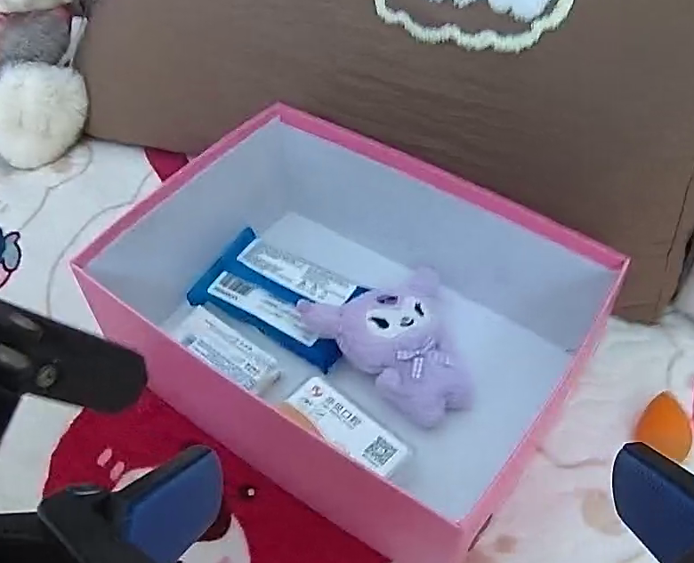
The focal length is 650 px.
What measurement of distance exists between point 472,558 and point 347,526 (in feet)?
0.255

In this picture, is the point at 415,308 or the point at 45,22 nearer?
the point at 415,308

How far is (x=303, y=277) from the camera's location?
496 millimetres

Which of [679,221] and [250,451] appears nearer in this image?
[250,451]

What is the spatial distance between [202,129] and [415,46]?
0.739 feet

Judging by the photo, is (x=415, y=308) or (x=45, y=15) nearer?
(x=415, y=308)

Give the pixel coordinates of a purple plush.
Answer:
(406, 345)

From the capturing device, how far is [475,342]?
18.57 inches

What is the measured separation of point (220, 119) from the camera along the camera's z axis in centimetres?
57.2

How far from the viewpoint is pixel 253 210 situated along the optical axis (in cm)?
52.9

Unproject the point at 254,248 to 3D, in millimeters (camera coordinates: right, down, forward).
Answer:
(-71, -25, 510)

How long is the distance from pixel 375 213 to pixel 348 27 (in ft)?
0.477

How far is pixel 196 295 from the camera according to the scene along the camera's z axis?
482 millimetres

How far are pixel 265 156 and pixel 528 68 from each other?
0.693 feet

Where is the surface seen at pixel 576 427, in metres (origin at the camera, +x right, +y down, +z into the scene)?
(0.156, 0.100, 0.426)

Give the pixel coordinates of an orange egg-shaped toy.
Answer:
(663, 431)

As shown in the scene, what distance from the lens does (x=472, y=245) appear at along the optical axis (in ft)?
1.503

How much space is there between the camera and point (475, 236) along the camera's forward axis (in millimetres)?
451

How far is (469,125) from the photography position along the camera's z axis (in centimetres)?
45.3

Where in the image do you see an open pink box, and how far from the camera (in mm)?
(261,431), 352 mm
